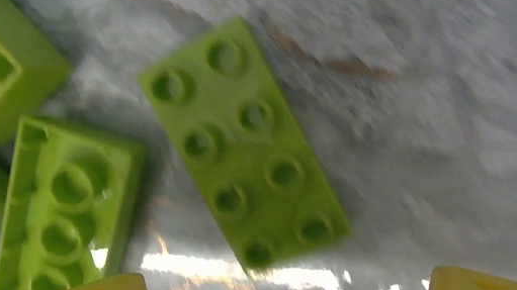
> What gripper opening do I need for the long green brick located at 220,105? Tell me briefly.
The long green brick located at 220,105 measures 3.1 cm across.
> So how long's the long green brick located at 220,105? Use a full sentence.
The span of the long green brick located at 220,105 along its longest direction is 6.1 cm.
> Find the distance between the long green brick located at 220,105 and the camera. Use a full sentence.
The estimated depth of the long green brick located at 220,105 from the camera is 10.0 cm.
